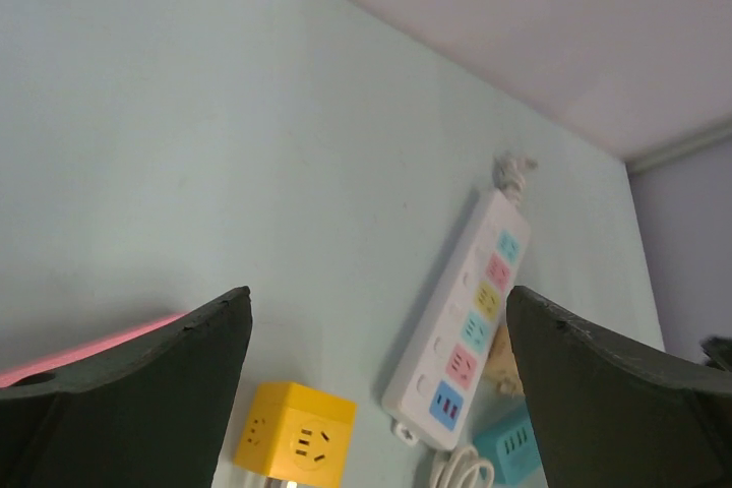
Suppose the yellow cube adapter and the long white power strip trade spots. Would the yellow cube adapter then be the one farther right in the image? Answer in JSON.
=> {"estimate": "yes"}
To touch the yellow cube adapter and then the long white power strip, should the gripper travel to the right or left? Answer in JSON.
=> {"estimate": "right"}
